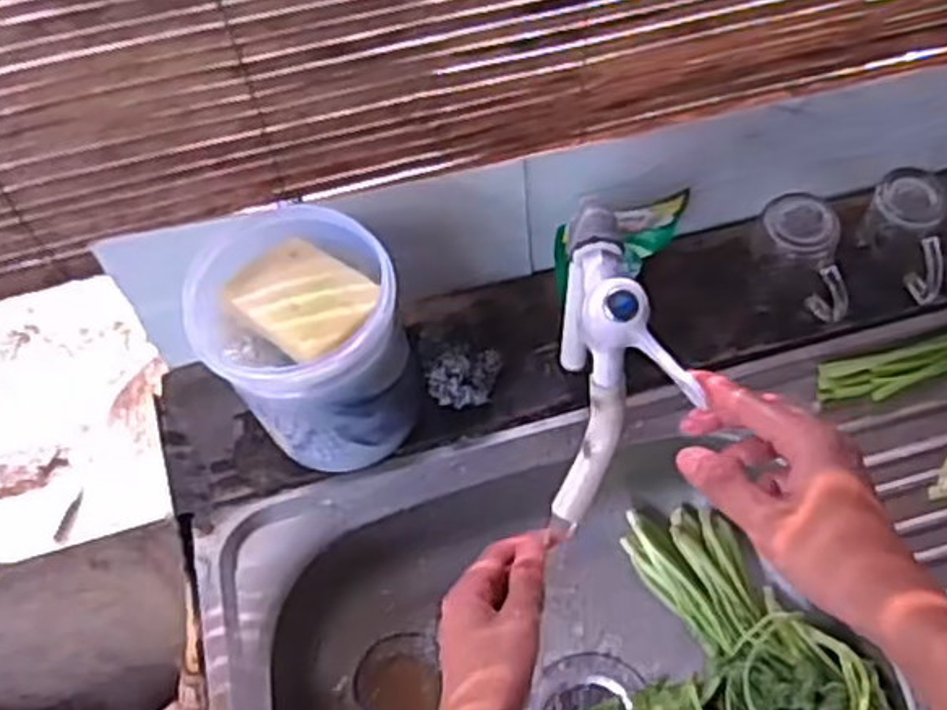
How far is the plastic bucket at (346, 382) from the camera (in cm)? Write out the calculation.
Edge pixels: (311, 204), (311, 470)
True span ≈ 19.1 cm
Apparent span = 470 − 204 = 266 px
Focal length ≈ 980 px
Distance from the camera = focal length × true span ÷ apparent span = 980 × 19.1 ÷ 266 = 70.4 cm
